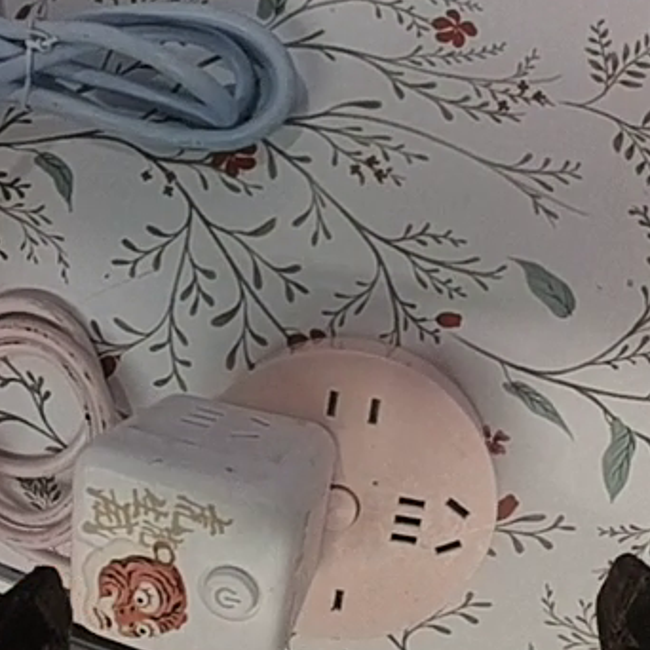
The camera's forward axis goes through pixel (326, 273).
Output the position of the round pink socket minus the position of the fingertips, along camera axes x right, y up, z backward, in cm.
(2.5, -1.4, -9.4)
